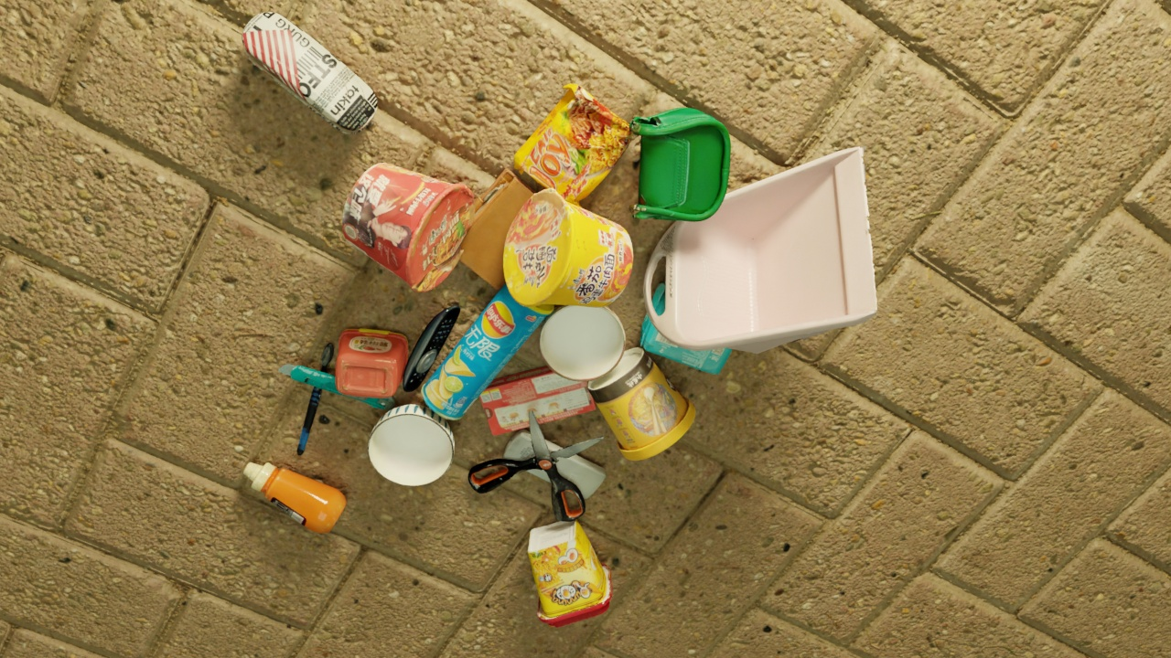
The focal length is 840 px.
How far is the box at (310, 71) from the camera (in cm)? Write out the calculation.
Edge pixels: (248, 21), (369, 123)
True size ≈ 18.4 cm
Apparent size = √((369 − 248)² + (123 − 21)²) = 158 px
Distance from the camera = focal length × true size ÷ apparent size = 840 × 18.4 ÷ 158 = 97.8 cm
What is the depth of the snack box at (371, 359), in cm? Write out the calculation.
Edge pixels: (335, 359), (407, 359)
True size ≈ 9.6 cm
Apparent size = 407 − 335 = 72 px
Distance from the camera = focal length × true size ÷ apparent size = 840 × 9.6 ÷ 72 = 112.0 cm
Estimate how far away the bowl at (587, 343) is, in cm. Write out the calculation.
Edge pixels: (539, 343), (625, 343)
True size ≈ 11.4 cm
Apparent size = 625 − 539 = 86 px
Distance from the camera = focal length × true size ÷ apparent size = 840 × 11.4 ÷ 86 = 111.3 cm
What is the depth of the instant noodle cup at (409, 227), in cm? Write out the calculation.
Edge pixels: (342, 211), (461, 251)
True size ≈ 14.8 cm
Apparent size = √((461 − 342)² + (251 − 211)²) = 126 px
Distance from the camera = focal length × true size ÷ apparent size = 840 × 14.8 ÷ 126 = 98.7 cm
